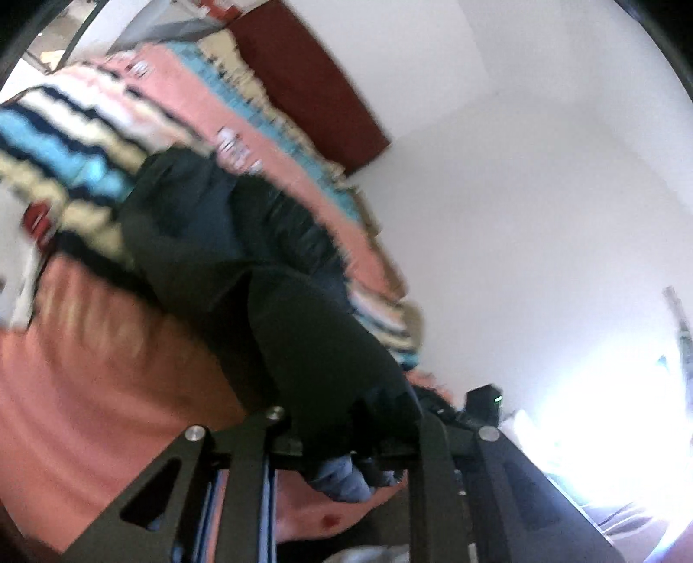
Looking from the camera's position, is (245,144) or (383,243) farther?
(383,243)

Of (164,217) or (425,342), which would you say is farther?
(425,342)

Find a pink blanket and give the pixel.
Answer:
[87,390]

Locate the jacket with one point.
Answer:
(243,269)

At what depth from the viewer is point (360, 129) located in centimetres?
169.8

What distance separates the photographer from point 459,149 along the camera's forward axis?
1.494 m

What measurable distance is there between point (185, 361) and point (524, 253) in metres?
1.307

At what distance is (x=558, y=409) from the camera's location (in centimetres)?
71.0

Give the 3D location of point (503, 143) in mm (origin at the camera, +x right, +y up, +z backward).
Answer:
(1015, 955, -1298)

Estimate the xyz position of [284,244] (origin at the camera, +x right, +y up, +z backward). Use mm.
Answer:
(-84, 65, -355)

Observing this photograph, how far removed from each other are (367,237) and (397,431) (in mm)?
1565

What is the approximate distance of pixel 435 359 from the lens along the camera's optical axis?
44.01 inches

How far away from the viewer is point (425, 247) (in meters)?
1.378

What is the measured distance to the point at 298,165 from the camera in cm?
125.1

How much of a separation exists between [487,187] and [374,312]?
1.009m

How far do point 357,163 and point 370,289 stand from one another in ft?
4.139

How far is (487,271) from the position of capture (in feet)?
3.682

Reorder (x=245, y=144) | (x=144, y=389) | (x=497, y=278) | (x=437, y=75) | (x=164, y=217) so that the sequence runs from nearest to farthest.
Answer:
(x=144, y=389) → (x=164, y=217) → (x=245, y=144) → (x=497, y=278) → (x=437, y=75)

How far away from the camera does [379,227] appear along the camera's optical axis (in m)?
1.627

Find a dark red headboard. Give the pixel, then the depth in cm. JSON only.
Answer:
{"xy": [312, 87], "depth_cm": 134.9}
